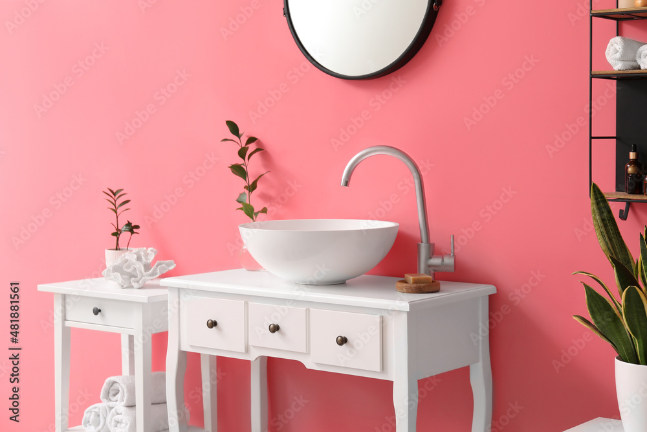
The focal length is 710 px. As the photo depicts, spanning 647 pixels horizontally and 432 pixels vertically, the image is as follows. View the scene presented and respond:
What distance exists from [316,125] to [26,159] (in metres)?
1.50

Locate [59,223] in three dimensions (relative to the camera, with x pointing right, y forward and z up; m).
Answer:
(-1.10, 2.97, -0.03)

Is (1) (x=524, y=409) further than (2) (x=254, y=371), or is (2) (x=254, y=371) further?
(2) (x=254, y=371)

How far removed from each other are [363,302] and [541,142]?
643 millimetres

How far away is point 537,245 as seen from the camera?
1.89m

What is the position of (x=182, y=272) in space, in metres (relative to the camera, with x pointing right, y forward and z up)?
(-0.52, 2.61, -0.21)

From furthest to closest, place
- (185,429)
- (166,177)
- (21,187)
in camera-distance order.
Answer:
1. (21,187)
2. (166,177)
3. (185,429)

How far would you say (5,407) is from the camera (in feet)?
10.6

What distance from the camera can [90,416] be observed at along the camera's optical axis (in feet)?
7.85

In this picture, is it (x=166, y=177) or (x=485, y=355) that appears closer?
(x=485, y=355)

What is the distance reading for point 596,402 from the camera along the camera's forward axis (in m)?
1.81

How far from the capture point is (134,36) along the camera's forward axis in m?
2.70

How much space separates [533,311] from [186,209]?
130 cm

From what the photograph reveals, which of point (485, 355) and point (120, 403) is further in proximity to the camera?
point (120, 403)

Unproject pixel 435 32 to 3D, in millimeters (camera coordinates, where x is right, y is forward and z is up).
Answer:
(320, 2035, 525)

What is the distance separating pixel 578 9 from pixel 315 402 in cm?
141

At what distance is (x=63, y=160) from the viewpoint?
9.64ft

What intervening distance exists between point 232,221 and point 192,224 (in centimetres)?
19

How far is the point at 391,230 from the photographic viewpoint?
190 centimetres

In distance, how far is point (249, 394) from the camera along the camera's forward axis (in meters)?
2.48

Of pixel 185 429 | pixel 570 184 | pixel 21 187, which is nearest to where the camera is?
pixel 570 184

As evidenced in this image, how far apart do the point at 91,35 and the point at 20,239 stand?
96 centimetres

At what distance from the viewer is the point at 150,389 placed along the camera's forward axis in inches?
88.7
